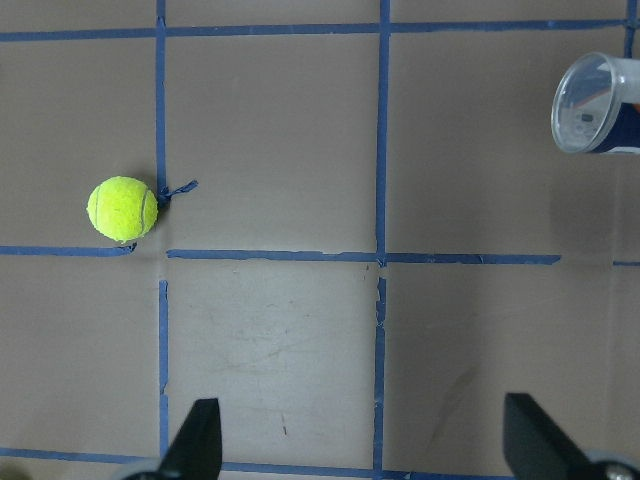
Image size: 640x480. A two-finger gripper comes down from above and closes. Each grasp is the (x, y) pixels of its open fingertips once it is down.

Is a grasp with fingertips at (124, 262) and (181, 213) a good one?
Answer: No

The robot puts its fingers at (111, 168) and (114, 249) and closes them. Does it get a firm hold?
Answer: Yes

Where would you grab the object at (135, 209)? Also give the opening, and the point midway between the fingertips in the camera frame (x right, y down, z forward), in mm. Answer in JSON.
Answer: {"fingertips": [[125, 166], [127, 249]], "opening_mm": 86, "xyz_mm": [-205, -32, 481]}

